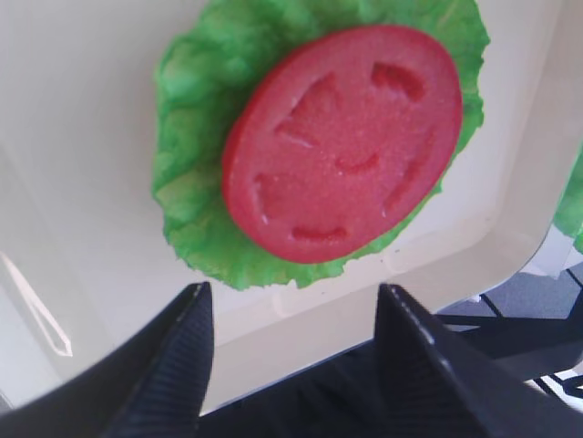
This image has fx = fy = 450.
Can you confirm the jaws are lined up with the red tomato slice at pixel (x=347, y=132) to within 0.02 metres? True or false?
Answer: false
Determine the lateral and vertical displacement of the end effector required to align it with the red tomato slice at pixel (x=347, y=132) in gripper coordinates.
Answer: right: 0.016 metres, up: 0.039 metres
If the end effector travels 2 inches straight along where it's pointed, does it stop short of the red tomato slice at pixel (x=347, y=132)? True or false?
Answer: false
